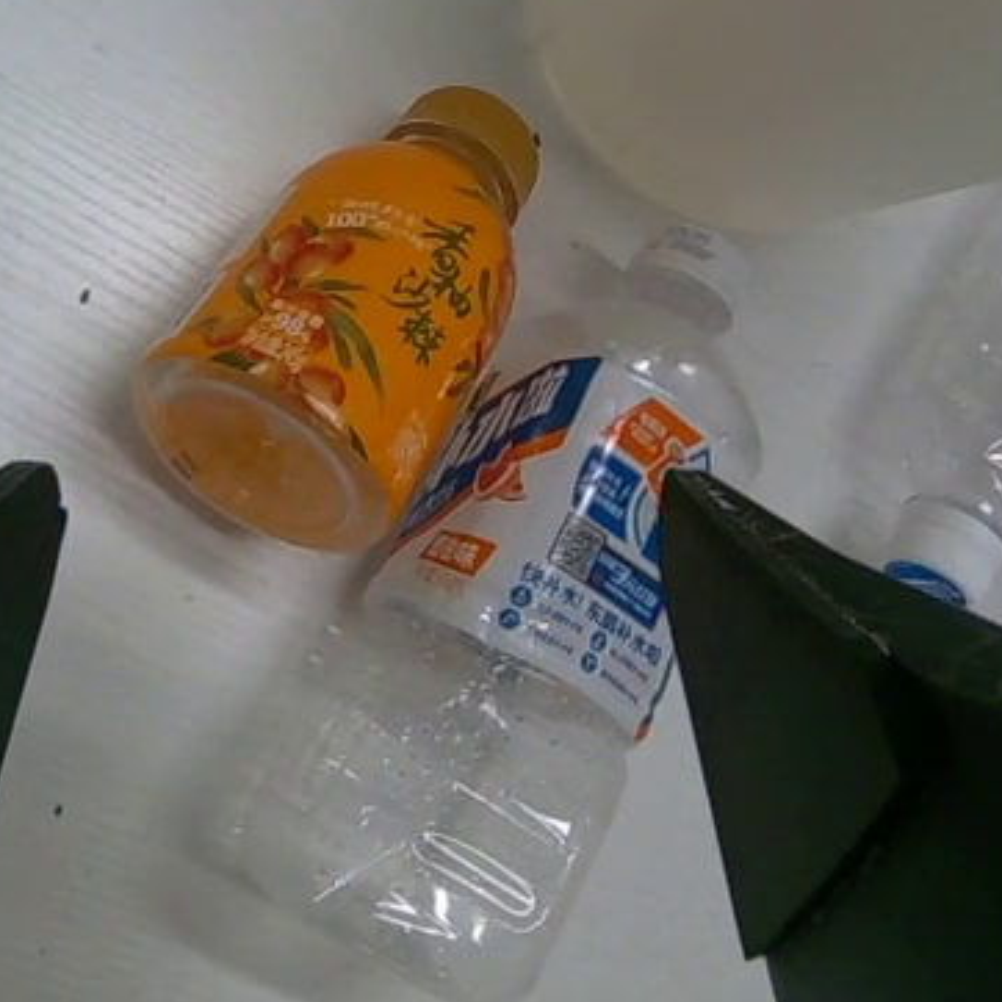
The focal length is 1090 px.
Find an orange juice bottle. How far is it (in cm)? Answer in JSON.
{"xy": [305, 394], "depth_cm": 20.5}
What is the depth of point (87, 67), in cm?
27.2
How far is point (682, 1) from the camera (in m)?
0.270
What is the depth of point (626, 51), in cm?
29.6
